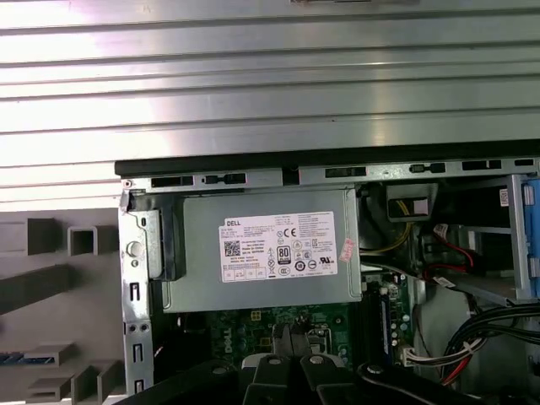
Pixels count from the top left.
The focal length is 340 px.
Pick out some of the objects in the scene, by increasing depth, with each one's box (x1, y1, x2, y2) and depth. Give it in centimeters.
black cable bundle: [442, 304, 540, 378]; 31.0 cm
yellow cable: [369, 200, 413, 253]; 31.3 cm
red cable: [442, 356, 471, 386]; 31.5 cm
green motherboard: [380, 274, 413, 364]; 35.8 cm
green motherboard: [207, 304, 352, 367]; 36.1 cm

